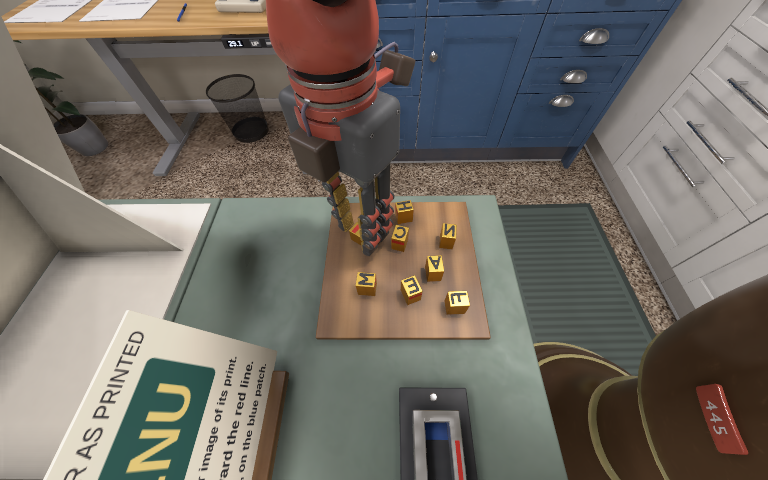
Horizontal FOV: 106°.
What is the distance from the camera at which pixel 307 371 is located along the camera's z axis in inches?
12.79

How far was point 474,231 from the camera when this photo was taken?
418 millimetres

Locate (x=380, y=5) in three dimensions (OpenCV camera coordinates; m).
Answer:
(-0.012, -0.789, 0.988)

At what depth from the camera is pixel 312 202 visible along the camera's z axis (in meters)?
0.455

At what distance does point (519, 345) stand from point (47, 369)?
533mm

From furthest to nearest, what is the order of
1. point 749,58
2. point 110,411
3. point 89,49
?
point 89,49, point 749,58, point 110,411

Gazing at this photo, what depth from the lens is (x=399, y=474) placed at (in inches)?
10.81

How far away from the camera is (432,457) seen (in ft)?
0.900

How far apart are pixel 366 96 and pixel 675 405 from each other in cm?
49.4

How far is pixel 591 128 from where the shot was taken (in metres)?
1.387

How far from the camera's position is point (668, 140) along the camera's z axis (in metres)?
1.115

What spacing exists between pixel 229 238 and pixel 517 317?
0.400 metres

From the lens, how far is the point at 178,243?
1.368 ft

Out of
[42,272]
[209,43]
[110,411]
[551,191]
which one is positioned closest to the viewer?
[110,411]

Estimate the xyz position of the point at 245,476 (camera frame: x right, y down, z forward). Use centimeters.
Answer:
(-12.3, 21.0, 26.0)

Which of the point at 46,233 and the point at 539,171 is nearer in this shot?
the point at 46,233

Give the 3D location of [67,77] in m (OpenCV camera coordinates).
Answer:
(-1.926, -0.989, 1.787)

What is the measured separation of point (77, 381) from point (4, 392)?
0.249 feet

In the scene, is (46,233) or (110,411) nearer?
(110,411)

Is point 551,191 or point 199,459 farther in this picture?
point 551,191

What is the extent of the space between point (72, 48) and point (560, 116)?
2625mm

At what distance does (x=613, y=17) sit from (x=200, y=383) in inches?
59.25

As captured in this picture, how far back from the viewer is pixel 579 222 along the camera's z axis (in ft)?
4.615
